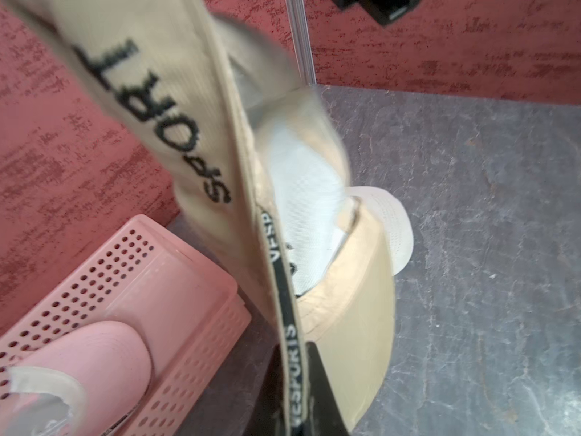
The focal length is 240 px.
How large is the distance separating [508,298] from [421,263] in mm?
97

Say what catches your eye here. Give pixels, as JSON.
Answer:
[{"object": "cap", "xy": [356, 301]}]

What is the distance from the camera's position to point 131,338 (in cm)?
35.1

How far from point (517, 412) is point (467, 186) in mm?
281

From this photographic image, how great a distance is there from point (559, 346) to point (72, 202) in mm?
658

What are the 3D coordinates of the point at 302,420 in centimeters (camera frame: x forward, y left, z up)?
(6.0, -0.3, -4.6)

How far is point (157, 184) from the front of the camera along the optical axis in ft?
1.63

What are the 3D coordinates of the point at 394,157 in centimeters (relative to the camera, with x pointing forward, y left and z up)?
(46.7, -20.0, 11.0)

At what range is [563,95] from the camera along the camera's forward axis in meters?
0.47

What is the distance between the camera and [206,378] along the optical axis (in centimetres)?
30.0

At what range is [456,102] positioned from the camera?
51.6 cm

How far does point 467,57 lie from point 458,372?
1.887 feet

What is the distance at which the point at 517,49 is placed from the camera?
462 mm

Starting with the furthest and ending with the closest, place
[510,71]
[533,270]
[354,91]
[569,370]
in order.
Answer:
[354,91]
[510,71]
[533,270]
[569,370]

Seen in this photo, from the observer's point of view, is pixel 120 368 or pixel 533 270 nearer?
pixel 533 270

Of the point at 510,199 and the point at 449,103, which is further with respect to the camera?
the point at 449,103

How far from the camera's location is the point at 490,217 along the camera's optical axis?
0.35 meters

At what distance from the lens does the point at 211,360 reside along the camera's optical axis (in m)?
0.29
